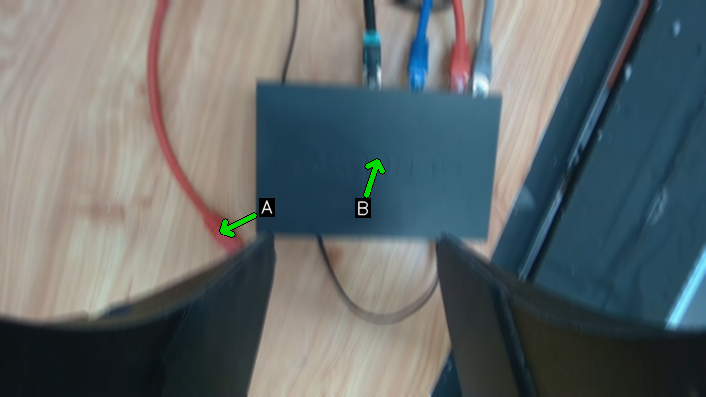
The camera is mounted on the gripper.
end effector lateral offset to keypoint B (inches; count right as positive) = 0.5
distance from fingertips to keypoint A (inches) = 5.5
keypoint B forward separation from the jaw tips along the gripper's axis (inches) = 3.6
